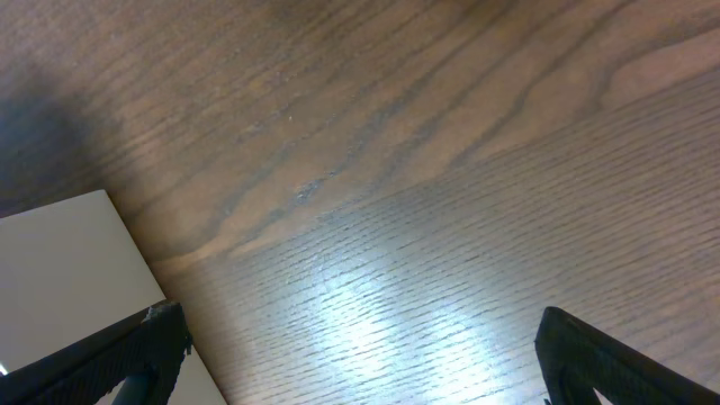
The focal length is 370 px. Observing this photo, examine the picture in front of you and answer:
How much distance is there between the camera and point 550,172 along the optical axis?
18.9 cm

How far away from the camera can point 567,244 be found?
19.8cm

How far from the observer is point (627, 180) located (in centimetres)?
18.5

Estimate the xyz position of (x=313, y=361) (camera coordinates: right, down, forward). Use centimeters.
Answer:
(-2.9, 10.6, 24.1)

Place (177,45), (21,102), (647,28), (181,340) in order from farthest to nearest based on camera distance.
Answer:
1. (21,102)
2. (177,45)
3. (647,28)
4. (181,340)

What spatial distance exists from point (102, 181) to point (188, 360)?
0.13 m

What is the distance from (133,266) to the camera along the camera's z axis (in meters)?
0.23

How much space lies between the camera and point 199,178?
217 mm

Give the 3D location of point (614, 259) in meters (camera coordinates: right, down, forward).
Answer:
(0.140, 0.032, 0.196)

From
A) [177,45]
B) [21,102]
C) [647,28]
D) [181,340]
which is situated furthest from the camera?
[21,102]

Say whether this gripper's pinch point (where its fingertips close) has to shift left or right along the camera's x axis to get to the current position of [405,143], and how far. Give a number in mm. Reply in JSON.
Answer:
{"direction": "right", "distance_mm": 26}

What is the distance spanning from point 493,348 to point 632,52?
0.17 m

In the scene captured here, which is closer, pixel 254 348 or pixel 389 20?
pixel 389 20

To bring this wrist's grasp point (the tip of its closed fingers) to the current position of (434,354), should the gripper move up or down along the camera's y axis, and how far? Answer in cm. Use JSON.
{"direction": "down", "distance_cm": 6.1}

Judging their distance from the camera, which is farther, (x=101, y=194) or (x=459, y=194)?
(x=101, y=194)

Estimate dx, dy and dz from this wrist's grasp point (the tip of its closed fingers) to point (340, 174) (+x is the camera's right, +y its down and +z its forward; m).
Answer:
(-0.009, -0.049, 0.110)

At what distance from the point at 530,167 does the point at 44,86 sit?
281 mm

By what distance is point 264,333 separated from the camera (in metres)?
0.24

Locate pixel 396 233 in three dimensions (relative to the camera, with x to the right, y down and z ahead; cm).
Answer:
(2.3, 1.9, 20.9)

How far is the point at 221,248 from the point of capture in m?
0.23

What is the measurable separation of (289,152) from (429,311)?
12.5 cm

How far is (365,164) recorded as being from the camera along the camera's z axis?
0.20 meters

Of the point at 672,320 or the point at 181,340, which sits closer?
the point at 181,340

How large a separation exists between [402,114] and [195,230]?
14.4cm

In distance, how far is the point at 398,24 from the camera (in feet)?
0.59

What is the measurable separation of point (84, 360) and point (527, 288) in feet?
0.67

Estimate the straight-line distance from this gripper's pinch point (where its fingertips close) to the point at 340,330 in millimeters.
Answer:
145
